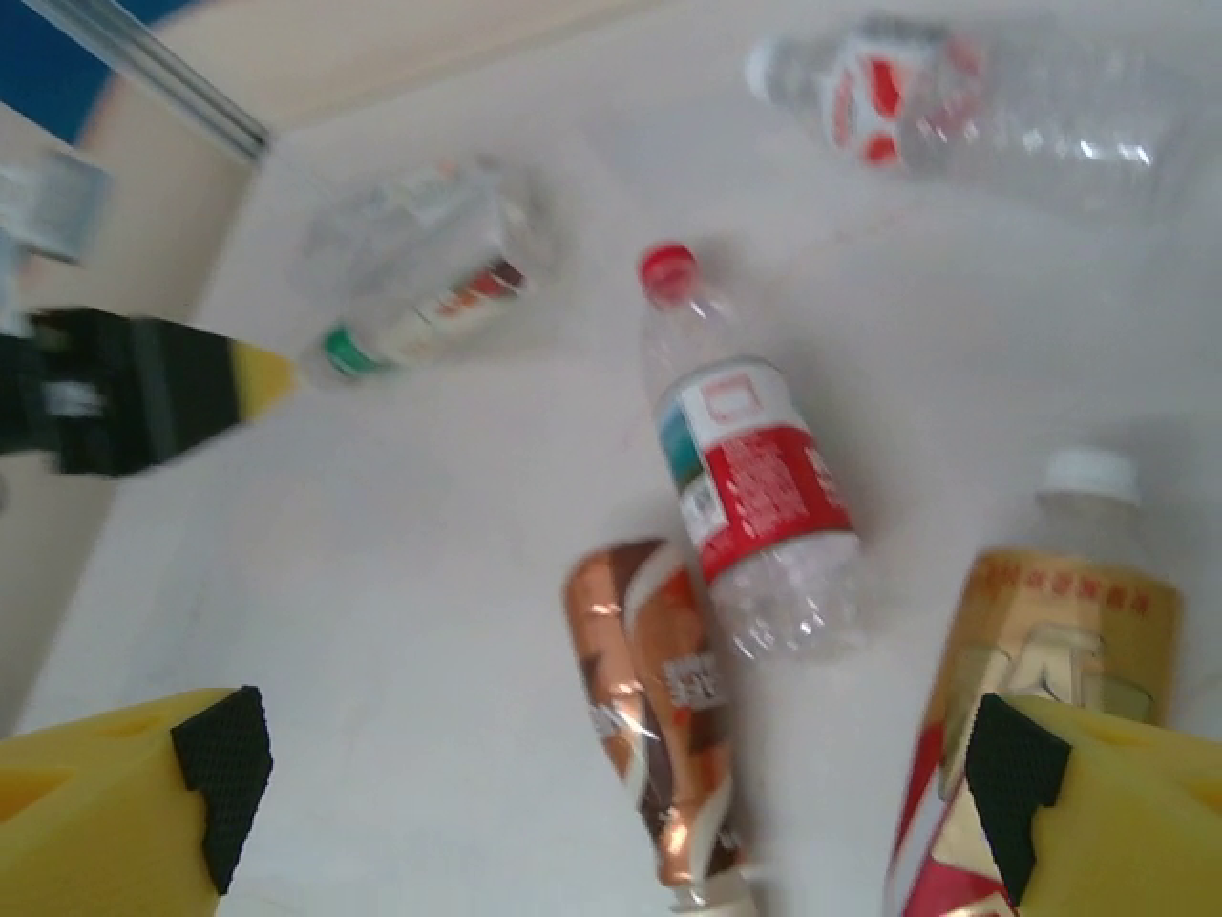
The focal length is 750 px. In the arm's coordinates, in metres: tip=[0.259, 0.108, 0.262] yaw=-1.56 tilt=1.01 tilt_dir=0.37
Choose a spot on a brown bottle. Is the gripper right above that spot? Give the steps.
Brown bottle: at (650, 707)
Spot straight below the gripper: (907, 786)
Error right in the image: about -0.094 m
Error up in the image: about 0.030 m
Image right, in the arm's axes = (cos(yaw), sin(yaw)) = (cos(-1.56), sin(-1.56)) = (0.011, -1.000)
Image up, in the arm's axes = (-sin(yaw), cos(yaw)) = (1.000, 0.011)
Move = error right * image right + error up * image up = -0.094 * (0.011, -1.000) + 0.030 * (1.000, 0.011) = (0.029, 0.094) m
Target = tip + move = (0.259, 0.108) + (0.029, 0.094) = (0.288, 0.202) m
Distance to move = sqrt(0.029^2 + 0.094^2) = 0.098 m
Lined up (within 0.02 m)? 0.098 >= 0.02, so no
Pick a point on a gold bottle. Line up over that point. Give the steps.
Gold bottle: at (1053, 612)
Spot straight below the gripper: (907, 786)
Error right in the image: about 0.054 m
Error up in the image: about 0.048 m
Image right, in the arm's axes = (cos(yaw), sin(yaw)) = (cos(-1.56), sin(-1.56)) = (0.011, -1.000)
Image up, in the arm's axes = (-sin(yaw), cos(yaw)) = (1.000, 0.011)
Move = error right * image right + error up * image up = 0.054 * (0.011, -1.000) + 0.048 * (1.000, 0.011) = (0.049, -0.053) m
Target = tip + move = (0.259, 0.108) + (0.049, -0.053) = (0.308, 0.055) m
Distance to move = sqrt(0.049^2 + (-0.053)^2) = 0.072 m
Lined up to begin with (within 0.02 m)? 0.072 >= 0.02, so no
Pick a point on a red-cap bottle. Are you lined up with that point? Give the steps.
Red-cap bottle: at (747, 478)
Spot straight below the gripper: (907, 786)
Error right in the image: about -0.044 m
Error up in the image: about 0.117 m
Image right, in the arm's axes = (cos(yaw), sin(yaw)) = (cos(-1.56), sin(-1.56)) = (0.011, -1.000)
Image up, in the arm's axes = (-sin(yaw), cos(yaw)) = (1.000, 0.011)
Move = error right * image right + error up * image up = -0.044 * (0.011, -1.000) + 0.117 * (1.000, 0.011) = (0.117, 0.045) m
Target = tip + move = (0.259, 0.108) + (0.117, 0.045) = (0.376, 0.153) m
Distance to move = sqrt(0.117^2 + 0.045^2) = 0.125 m
Lined up (within 0.02 m)? 0.125 >= 0.02, so no
